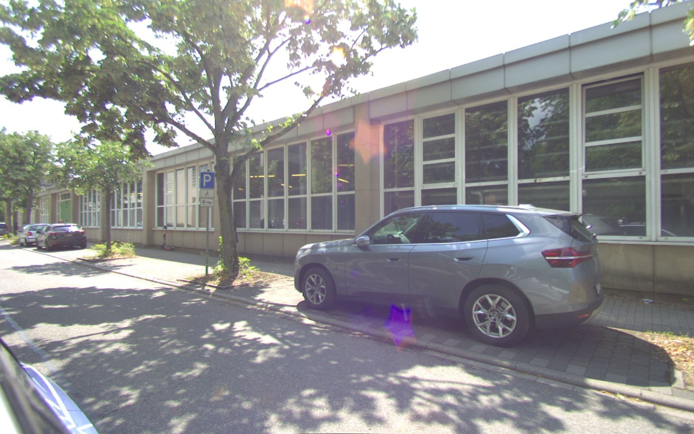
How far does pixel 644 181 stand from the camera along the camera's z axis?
664cm

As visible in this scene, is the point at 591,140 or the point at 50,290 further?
the point at 50,290

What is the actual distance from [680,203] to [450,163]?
4557 mm

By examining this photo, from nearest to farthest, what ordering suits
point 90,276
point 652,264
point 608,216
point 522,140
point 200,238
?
point 652,264
point 608,216
point 522,140
point 90,276
point 200,238

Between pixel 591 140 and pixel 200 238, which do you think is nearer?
pixel 591 140

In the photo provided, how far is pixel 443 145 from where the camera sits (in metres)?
9.30

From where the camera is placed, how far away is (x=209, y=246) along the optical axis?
16026mm

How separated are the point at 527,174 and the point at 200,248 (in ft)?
45.6

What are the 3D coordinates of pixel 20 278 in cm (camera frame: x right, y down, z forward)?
(-910, 172, 1023)

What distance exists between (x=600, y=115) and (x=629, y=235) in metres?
2.40

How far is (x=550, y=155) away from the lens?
7742 mm

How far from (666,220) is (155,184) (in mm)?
21361

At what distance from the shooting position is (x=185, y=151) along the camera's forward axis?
55.0 feet

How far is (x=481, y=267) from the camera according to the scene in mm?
4250

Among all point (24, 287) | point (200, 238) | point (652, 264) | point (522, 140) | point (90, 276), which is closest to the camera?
point (652, 264)

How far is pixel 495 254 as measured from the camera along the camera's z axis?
422 centimetres

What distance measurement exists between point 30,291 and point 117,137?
460 cm

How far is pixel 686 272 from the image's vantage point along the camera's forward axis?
19.7 ft

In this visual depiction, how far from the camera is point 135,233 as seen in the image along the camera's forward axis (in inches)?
858

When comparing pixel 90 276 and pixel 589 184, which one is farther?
pixel 90 276

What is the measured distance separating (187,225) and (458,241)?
53.1 ft

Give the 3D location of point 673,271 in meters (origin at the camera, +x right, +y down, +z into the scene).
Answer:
(5.62, 0.91, 6.10)

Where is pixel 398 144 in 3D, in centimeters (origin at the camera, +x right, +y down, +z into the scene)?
(161, -196, 1023)
